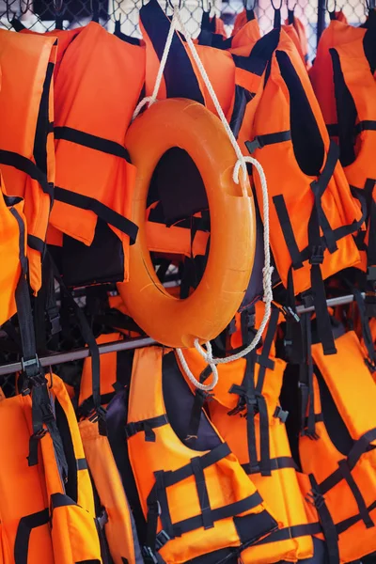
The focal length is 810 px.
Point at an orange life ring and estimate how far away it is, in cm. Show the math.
Position in the image: (223, 227)
Endpoints: (187, 101), (193, 343)
Span in pixels = √((193 − 187)² + (343 − 101)²) = 242 px
Actual span ≈ 64.1 cm
Distance from the camera = focal length × actual span ÷ span in pixels = 810 × 64.1 ÷ 242 = 214.5 cm
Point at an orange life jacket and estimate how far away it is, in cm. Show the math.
Position in the image: (308, 170)
Endpoints: (274, 29), (331, 348)
Span in pixels = √((331 − 274)² + (348 − 29)²) = 324 px
Actual span ≈ 101.4 cm
Distance from the camera = focal length × actual span ÷ span in pixels = 810 × 101.4 ÷ 324 = 253.5 cm
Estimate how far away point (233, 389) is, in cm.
276.8
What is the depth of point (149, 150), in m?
2.297
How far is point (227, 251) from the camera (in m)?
2.063
